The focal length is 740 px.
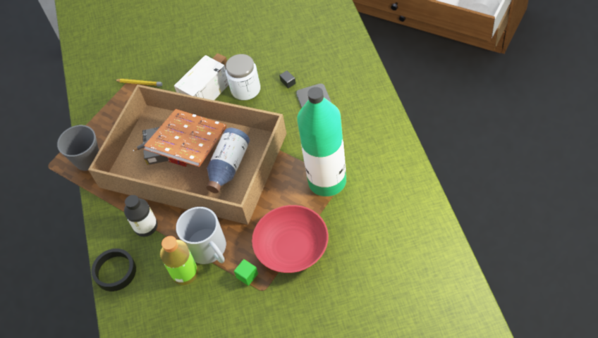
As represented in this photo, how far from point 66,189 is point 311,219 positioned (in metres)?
1.526

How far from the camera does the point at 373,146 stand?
173.6cm

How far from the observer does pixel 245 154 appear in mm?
1755

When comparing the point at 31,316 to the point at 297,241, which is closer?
the point at 297,241

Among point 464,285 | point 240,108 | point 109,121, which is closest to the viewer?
point 464,285

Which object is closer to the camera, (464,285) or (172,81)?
(464,285)

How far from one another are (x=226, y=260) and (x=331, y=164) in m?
0.308

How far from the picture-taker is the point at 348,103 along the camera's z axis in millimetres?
1815

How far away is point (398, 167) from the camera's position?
1695mm

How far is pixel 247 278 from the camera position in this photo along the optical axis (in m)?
1.545

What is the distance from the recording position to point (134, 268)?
5.265 ft

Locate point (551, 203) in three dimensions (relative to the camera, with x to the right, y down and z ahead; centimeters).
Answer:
(87.9, 12.1, 258.5)

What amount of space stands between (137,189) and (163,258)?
24.3 cm

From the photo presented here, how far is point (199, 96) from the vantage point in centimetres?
180.2

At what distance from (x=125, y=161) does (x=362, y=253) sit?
0.617m

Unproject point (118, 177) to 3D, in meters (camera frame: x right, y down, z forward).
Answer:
(-0.407, 0.020, 1.671)

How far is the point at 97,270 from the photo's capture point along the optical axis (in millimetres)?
1618
